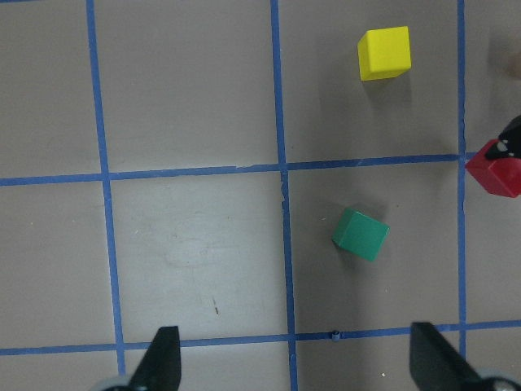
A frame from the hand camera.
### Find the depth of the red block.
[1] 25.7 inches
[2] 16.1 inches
2

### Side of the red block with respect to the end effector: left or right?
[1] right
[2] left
1

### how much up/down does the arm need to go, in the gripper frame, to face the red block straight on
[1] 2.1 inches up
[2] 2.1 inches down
1

